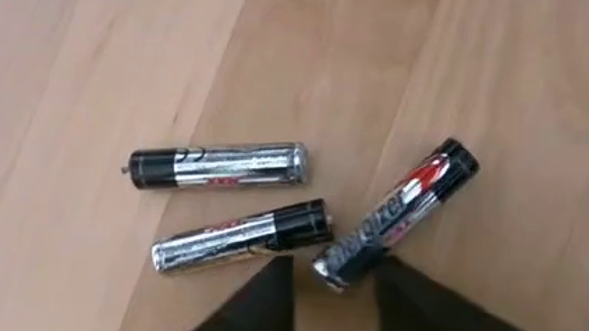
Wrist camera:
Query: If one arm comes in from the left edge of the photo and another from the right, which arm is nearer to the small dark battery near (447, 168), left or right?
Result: Right
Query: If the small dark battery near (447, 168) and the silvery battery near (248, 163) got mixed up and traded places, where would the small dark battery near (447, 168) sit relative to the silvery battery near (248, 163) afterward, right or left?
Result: Left
